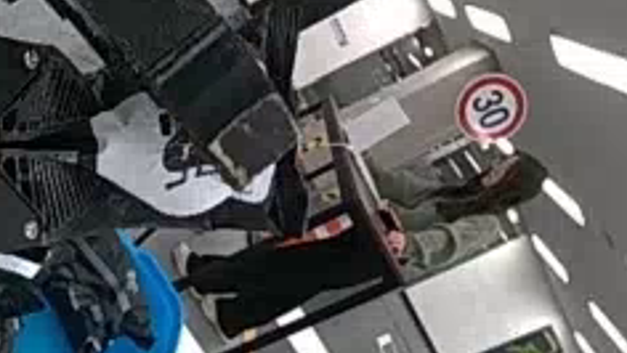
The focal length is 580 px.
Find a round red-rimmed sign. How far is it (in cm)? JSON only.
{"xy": [490, 110], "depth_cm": 379.0}
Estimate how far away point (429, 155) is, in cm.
638.9
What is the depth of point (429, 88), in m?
6.59
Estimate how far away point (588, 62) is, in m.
4.27
